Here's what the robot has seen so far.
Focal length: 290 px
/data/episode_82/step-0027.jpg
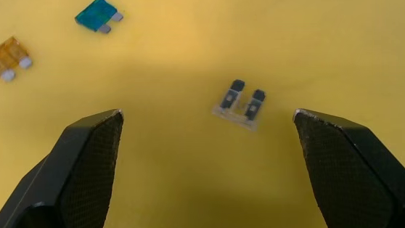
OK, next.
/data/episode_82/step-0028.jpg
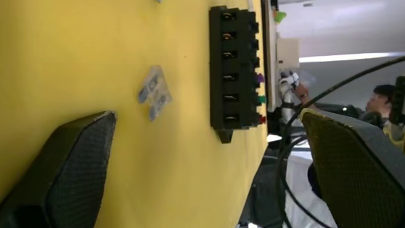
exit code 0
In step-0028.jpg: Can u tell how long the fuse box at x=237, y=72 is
Somewhere around 9.3 cm.

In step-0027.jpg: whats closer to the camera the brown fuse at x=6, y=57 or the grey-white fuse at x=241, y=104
the grey-white fuse

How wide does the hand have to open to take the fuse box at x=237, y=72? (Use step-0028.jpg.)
3.7 cm

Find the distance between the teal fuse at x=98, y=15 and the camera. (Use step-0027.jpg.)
Maybe 14.5 cm.

